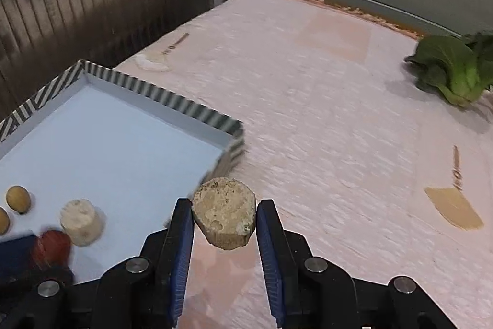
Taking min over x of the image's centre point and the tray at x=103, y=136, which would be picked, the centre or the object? the object
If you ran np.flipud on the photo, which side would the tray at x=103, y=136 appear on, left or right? left
